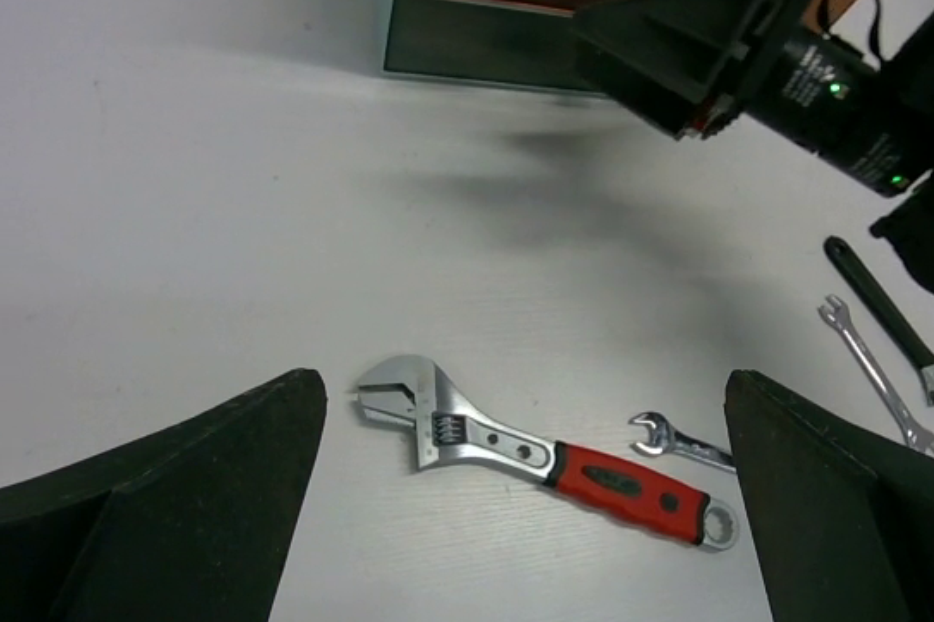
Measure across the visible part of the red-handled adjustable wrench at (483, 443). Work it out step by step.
Real size ≈ 22.4 cm
Edge pixels: (360, 383), (691, 544)
Size in the image = sqrt((691 - 360)^2 + (544 - 383)^2) = 368 px
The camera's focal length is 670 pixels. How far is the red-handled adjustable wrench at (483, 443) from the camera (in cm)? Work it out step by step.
Distance = focal length * real size / size in the image = 670 * 22.4 / 368 = 40.8 cm
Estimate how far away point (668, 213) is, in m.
0.518
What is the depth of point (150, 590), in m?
0.087
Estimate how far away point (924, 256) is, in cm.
36.4
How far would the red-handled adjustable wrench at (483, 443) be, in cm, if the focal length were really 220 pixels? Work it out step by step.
Distance = focal length * real size / size in the image = 220 * 22.4 / 368 = 13.4 cm
